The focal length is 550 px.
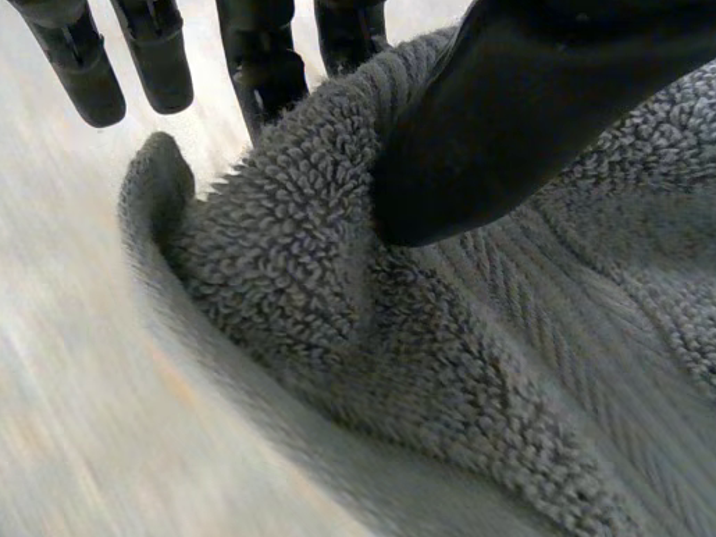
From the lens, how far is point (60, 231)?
524mm

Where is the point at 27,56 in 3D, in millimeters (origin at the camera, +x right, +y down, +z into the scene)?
(-351, -226, 558)

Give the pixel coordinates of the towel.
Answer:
(470,388)

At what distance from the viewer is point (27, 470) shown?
0.479 m

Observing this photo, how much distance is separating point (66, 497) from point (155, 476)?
0.080 meters

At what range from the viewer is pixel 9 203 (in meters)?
0.528

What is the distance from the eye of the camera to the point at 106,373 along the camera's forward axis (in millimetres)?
502

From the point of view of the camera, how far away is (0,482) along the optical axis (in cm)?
47.4

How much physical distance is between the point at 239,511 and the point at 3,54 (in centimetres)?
52.7

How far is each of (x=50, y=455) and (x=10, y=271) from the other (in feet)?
0.593

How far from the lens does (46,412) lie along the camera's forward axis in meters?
0.492

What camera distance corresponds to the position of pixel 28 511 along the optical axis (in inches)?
18.52

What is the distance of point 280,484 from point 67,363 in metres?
0.230

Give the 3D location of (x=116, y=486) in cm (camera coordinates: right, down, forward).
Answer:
(-21.9, 19.8, 48.3)

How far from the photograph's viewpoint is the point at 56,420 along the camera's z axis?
1.612ft
